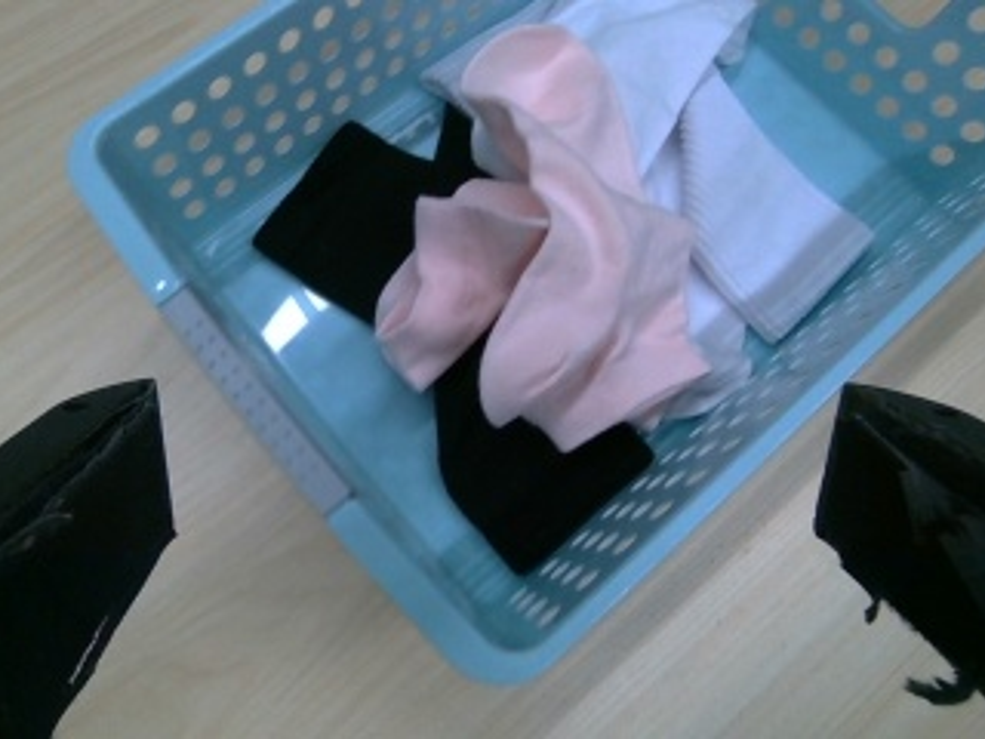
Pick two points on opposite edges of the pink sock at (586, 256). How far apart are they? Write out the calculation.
Physical span ≈ 15.5 cm
Endpoints: (573, 38), (597, 429)
Span in the image = sqrt((597 - 573)^2 + (429 - 38)^2) = 392 px
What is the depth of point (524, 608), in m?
0.212
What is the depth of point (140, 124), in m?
0.218
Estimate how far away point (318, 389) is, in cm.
27.1
